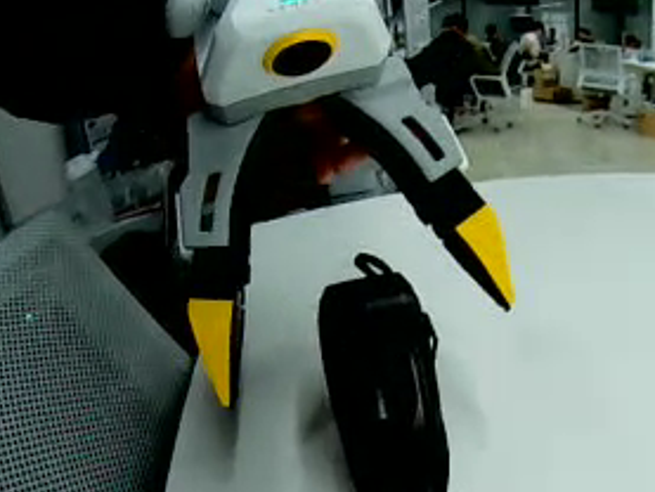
What is the distance between the camera and the point at 237,3 in m? Return JSON.
Answer: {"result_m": 0.159}
Tell me if the point at 154,460 is nearer to the camera than 0.12 metres. Return JSON.
Answer: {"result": false}
Let me know the depth of the tape measure at pixel 381,393. (in m) Return JSON.
Answer: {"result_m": 0.186}
depth of the point at 417,419
(in m) Return JSON.
Answer: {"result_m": 0.180}
What distance is the point at 419,408 from the camera at in m? Return JSON.
Answer: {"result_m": 0.181}
what is distance of the point at 639,254 to the camera
(in m) Return JSON.
Answer: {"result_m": 0.345}
What's the z-distance of the point at 270,296 from the camera in m? Return JSON.
Answer: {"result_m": 0.396}
How far back from the lens is the point at 320,232 in m? Return JSON.
Answer: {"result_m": 0.523}
